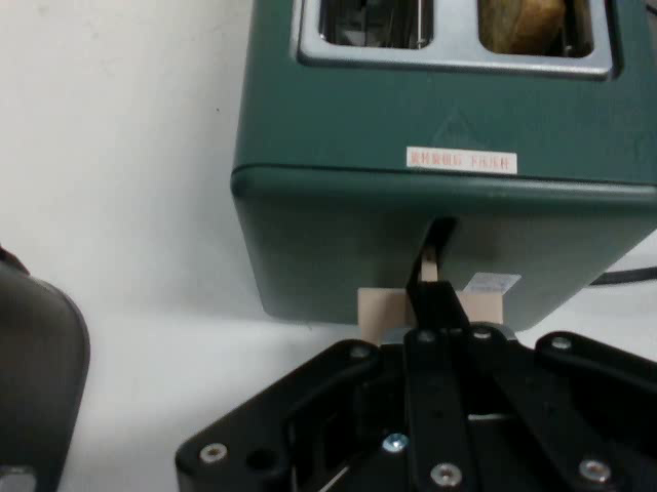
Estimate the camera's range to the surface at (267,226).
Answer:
It's roughly 19.2 centimeters from the lens.
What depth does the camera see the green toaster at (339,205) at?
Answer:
Close to 17.6 centimeters.
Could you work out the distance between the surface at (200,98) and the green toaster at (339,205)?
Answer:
Around 22.2 centimeters.
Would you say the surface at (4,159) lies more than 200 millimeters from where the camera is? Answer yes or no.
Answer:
yes
